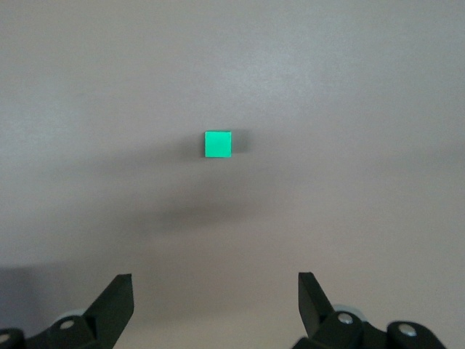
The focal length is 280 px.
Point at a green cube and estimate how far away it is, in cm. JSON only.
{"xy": [219, 141], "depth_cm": 38.9}
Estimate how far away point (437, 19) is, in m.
0.38
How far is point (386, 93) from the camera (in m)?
0.40
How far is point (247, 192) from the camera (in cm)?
43.4
